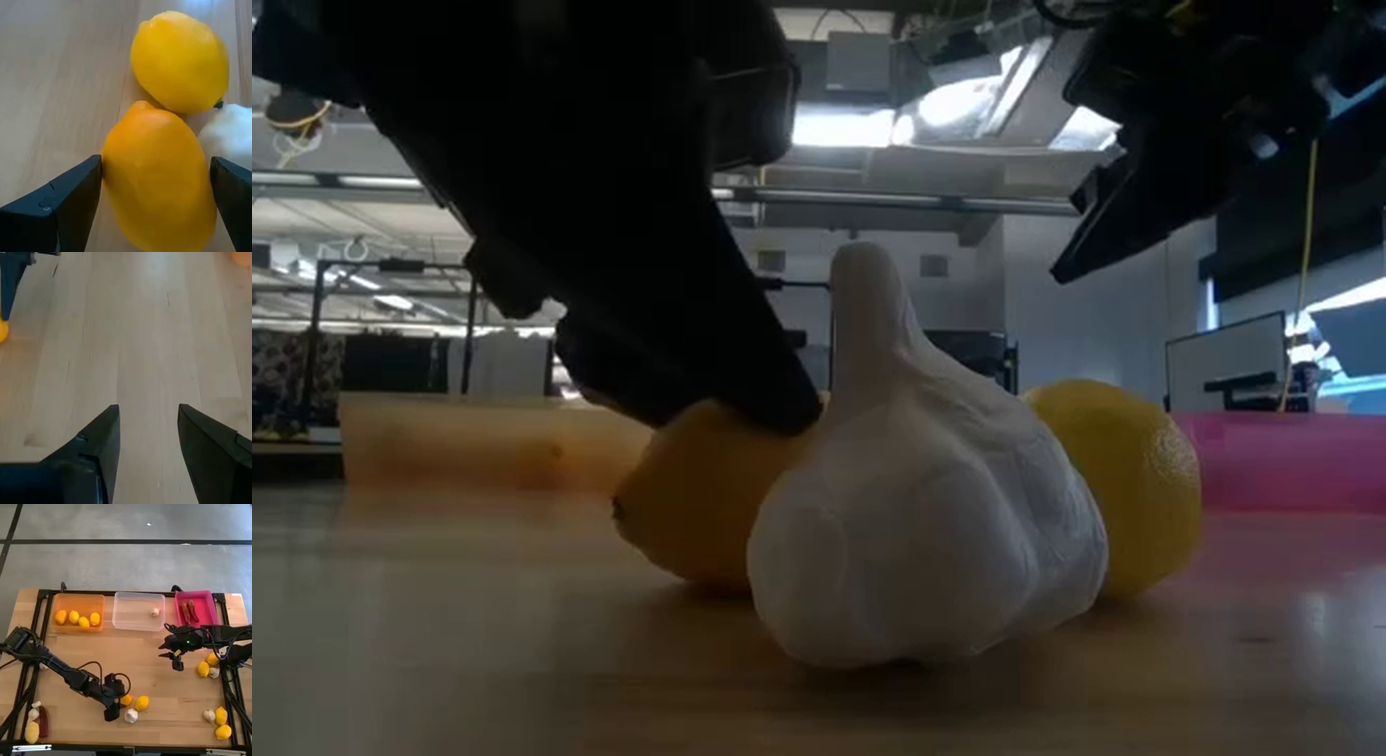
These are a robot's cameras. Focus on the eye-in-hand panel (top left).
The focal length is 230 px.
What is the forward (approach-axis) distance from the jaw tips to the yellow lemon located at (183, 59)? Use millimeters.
The yellow lemon located at (183, 59) lies ahead of the gripper tips, along the gripper axis, by 32 millimeters.
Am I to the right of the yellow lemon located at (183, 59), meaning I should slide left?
no
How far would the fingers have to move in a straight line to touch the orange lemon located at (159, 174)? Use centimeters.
The separation between the fingertips and the orange lemon located at (159, 174) measures 1.5 centimeters.
